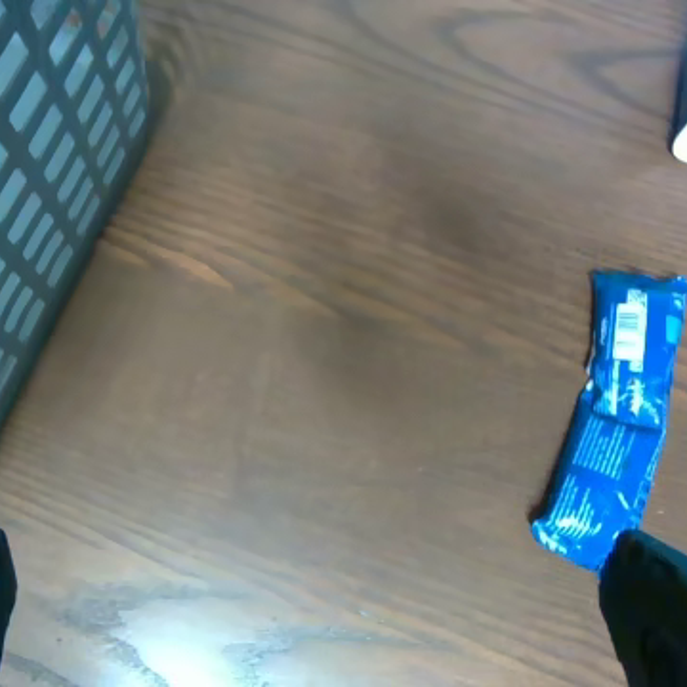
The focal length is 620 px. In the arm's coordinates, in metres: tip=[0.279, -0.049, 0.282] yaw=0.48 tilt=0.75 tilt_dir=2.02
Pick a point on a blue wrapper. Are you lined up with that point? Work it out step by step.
Blue wrapper: at (619, 422)
Where the gripper would land, going straight down: (284, 537)
Gap right in the image: about 0.203 m
Gap up in the image: about 0.069 m
Image right, in the arm's axes = (cos(yaw), sin(yaw)) = (cos(0.48), sin(0.48)) = (0.887, 0.462)
Image up, in the arm's axes = (-sin(yaw), cos(yaw)) = (-0.462, 0.887)
Move = gap right * image right + gap up * image up = 0.203 * (0.887, 0.462) + 0.069 * (-0.462, 0.887) = (0.148, 0.155) m
New position = tip + move = (0.279, -0.049) + (0.148, 0.155) = (0.427, 0.106) m
Length of the move = sqrt(0.148^2 + 0.155^2) = 0.214 m
Lined up (within 0.02 m)? 0.214 >= 0.02, so no
